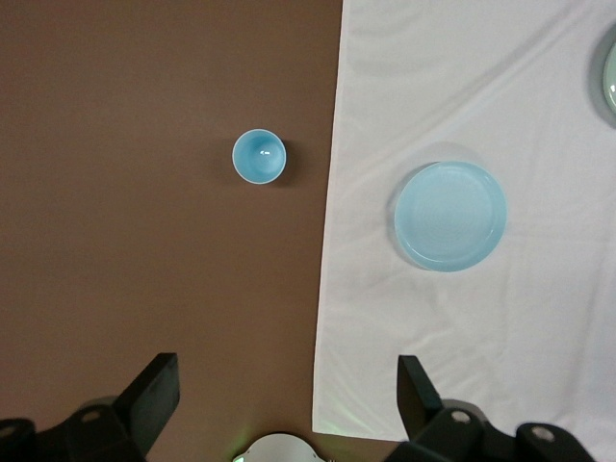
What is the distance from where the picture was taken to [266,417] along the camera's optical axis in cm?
69.9

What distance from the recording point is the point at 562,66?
1.903 ft

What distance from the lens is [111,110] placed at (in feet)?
1.96

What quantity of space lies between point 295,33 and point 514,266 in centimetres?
52.9

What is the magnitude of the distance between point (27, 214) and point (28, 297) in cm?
15.1

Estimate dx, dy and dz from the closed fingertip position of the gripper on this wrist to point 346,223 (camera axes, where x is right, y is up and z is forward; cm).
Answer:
(6.9, 8.1, 46.4)

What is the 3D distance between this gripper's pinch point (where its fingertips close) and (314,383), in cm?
56.2

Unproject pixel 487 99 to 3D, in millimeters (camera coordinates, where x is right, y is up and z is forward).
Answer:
(281, 216, 589)

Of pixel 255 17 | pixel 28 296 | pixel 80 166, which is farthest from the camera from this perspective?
pixel 28 296

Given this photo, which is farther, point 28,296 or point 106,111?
point 28,296

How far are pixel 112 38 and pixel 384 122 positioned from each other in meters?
0.45

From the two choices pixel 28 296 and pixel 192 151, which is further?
pixel 28 296

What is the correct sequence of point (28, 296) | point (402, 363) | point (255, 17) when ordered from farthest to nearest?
point (28, 296) → point (255, 17) → point (402, 363)

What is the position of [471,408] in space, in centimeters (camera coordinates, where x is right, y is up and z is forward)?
(29.9, -32.4, 69.0)

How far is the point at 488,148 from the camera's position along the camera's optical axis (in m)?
0.60

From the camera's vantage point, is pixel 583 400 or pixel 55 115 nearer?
pixel 55 115

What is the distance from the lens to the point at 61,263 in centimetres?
64.5

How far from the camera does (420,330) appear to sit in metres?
0.66

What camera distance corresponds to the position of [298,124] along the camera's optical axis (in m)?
0.60

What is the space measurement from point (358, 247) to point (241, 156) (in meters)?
0.24

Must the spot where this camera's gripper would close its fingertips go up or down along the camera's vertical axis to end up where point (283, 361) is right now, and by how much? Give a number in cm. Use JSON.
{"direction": "down", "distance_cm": 16.7}

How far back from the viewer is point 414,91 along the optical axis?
588 mm

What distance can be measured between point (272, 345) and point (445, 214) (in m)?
0.38

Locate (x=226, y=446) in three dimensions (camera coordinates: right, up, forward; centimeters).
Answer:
(-16.2, -40.6, 71.2)

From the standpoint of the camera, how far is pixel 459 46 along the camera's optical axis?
57.5cm

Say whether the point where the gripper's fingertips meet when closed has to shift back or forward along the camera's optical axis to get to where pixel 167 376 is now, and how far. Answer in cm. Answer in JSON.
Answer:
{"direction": "back", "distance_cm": 2.3}

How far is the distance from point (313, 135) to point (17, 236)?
0.54 m
